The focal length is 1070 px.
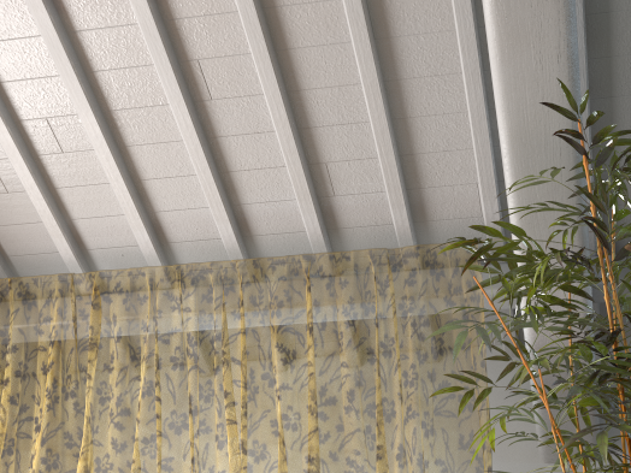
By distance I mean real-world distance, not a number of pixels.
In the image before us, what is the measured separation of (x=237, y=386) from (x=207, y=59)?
892 centimetres

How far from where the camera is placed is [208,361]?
13.8 metres

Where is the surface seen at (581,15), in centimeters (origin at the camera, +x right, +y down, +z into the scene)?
(104, -87, 418)

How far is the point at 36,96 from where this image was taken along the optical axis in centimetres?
487

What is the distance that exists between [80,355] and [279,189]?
10.1 m

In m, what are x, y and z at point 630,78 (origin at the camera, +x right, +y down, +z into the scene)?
(1.32, -0.66, 4.43)

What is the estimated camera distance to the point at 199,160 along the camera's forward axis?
194 inches

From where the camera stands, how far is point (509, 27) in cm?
367

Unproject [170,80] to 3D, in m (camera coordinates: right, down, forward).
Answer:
(-0.61, -0.66, 4.64)

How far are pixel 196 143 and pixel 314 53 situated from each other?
714 mm

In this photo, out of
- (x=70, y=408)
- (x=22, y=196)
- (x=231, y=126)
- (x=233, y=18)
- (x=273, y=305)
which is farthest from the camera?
(x=70, y=408)

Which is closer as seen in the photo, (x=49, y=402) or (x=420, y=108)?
(x=420, y=108)

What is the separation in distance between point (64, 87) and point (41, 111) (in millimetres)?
193

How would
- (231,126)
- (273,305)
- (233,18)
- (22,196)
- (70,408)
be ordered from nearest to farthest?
(233,18) < (231,126) < (22,196) < (273,305) < (70,408)

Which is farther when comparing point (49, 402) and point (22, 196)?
point (49, 402)

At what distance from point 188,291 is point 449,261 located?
3638 millimetres

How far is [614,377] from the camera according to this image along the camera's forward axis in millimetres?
3378

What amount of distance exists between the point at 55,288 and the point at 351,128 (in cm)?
860

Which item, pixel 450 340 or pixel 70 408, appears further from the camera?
pixel 70 408

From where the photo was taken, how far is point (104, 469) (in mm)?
13778

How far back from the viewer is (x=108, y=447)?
13018 millimetres

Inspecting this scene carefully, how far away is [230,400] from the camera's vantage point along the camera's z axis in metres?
20.2

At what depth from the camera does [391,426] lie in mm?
12256
